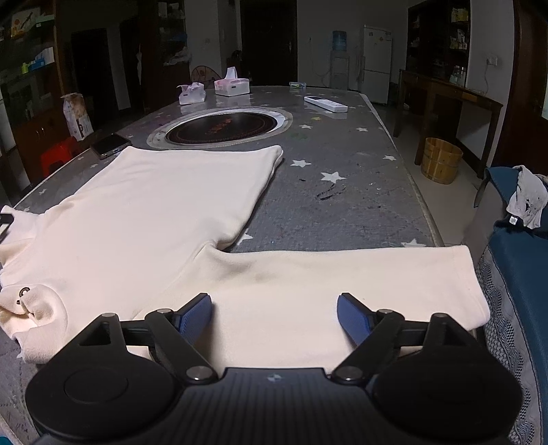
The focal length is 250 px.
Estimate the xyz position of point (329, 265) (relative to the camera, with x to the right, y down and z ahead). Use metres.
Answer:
(0.040, 0.020, 0.181)

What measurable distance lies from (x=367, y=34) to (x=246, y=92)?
12.750 ft

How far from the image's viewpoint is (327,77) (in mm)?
3972

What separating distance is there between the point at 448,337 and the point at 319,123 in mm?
489

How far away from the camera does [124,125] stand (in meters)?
3.271

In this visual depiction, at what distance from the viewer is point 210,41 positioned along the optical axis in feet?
10.148

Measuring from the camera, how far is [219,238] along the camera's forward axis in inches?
7.96

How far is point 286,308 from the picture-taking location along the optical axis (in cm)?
15.8

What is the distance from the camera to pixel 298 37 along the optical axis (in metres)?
3.562

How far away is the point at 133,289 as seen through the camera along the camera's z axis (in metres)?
0.167

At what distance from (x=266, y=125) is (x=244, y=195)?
286mm

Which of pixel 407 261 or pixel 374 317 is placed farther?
pixel 407 261

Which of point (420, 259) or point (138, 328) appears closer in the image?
point (138, 328)

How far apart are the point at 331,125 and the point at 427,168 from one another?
165.1 centimetres

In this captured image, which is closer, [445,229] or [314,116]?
[314,116]

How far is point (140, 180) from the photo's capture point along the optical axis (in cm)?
29.9

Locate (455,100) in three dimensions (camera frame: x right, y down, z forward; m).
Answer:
(2.047, -1.558, 2.020)

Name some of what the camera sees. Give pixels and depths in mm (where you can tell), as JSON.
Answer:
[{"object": "white remote", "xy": [325, 103], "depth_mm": 578}, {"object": "round inset hob", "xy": [223, 128], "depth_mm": 478}, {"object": "blue chair", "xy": [521, 274]}, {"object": "grey star-patterned table", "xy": [343, 192], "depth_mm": 271}, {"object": "cream long-sleeved shirt", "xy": [144, 219], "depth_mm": 234}]
